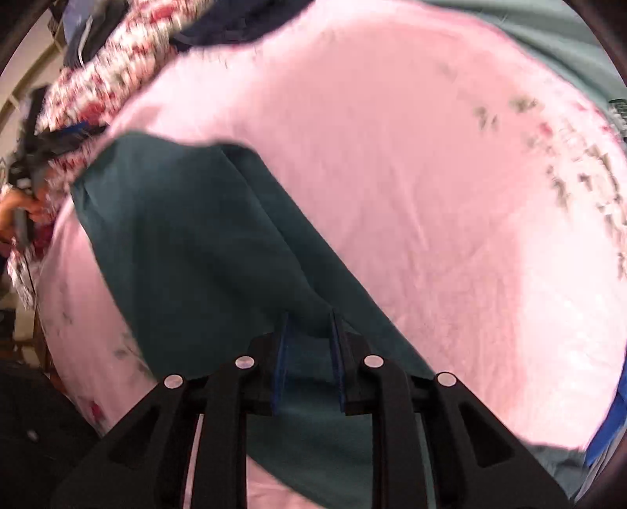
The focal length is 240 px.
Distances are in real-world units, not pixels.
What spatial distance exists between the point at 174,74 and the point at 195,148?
0.960 ft

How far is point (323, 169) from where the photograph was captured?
18.2 centimetres

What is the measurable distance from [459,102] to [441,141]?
0.072 metres

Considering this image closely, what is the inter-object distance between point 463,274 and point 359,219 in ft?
0.279

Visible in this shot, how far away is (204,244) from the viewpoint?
16.3cm

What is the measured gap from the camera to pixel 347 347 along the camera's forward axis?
3.54 inches

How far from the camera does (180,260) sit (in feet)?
0.544

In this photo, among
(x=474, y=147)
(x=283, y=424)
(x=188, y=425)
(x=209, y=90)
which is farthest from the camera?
(x=209, y=90)

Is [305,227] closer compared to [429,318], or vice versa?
[429,318]

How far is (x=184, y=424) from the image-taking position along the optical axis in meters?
0.052

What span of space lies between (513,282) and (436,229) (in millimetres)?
77

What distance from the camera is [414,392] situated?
67mm

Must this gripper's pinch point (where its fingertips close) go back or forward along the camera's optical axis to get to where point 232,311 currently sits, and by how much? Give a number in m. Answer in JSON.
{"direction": "forward", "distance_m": 0.024}

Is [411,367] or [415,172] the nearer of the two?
[411,367]

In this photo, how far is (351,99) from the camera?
0.198 metres

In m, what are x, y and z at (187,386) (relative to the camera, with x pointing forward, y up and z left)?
(0.064, -0.044, 0.041)

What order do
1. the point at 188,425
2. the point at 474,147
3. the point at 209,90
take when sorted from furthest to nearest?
the point at 209,90
the point at 474,147
the point at 188,425

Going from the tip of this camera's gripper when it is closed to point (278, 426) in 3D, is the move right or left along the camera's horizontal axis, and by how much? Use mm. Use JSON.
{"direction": "left", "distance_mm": 23}

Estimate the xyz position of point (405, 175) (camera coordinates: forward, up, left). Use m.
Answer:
(0.169, 0.061, -0.073)

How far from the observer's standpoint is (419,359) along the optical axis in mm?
130

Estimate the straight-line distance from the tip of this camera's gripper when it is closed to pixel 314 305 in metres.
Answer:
0.014

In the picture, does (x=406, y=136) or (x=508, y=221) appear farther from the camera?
(x=406, y=136)

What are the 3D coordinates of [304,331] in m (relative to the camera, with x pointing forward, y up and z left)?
(0.140, -0.046, 0.004)

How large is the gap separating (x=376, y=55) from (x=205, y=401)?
34.7 centimetres

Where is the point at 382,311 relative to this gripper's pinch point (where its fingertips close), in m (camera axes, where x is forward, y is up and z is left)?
(0.017, 0.001, -0.044)

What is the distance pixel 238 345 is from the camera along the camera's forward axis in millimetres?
144

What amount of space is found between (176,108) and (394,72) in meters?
0.290
